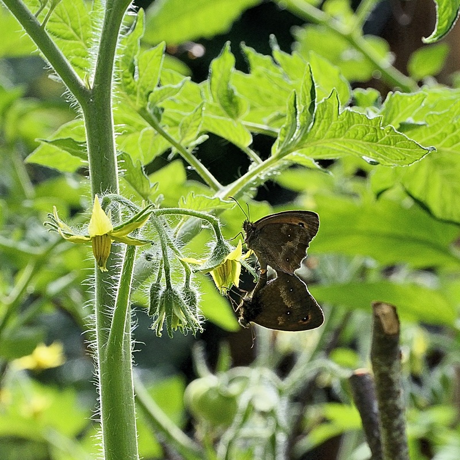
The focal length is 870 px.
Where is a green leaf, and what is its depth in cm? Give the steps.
Location: (391, 294)
Endpoints: (309, 287), (455, 309)
Apparent size = sqrt((455 - 309)**2 + (309 - 287)**2) = 148 px
True size ~ 6.4 cm
Depth = focal length * true size / apparent size = 870 * 6.4 / 148 = 37.6 cm
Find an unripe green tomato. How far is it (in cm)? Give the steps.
Location: (211, 401)
Endpoints: (189, 384), (233, 418)
Apparent size = sqrt((233 - 189)**2 + (418 - 384)**2) = 56 px
True size ~ 2.7 cm
Depth = focal length * true size / apparent size = 870 * 2.7 / 56 = 41.9 cm
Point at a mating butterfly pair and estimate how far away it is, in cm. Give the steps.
Location: (284, 259)
Endpoints: (279, 329), (283, 212)
Apparent size = sqrt((283 - 279)**2 + (329 - 212)**2) = 117 px
True size ~ 3.2 cm
Depth = focal length * true size / apparent size = 870 * 3.2 / 117 = 23.8 cm
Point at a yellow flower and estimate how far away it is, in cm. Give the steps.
Location: (102, 232)
Endpoints: (48, 223), (149, 242)
Apparent size = sqrt((149 - 48)**2 + (242 - 223)**2) = 103 px
True size ~ 2.6 cm
Depth = focal length * true size / apparent size = 870 * 2.6 / 103 = 22.0 cm
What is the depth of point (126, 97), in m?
0.275
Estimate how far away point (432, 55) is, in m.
0.495
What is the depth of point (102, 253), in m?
0.220
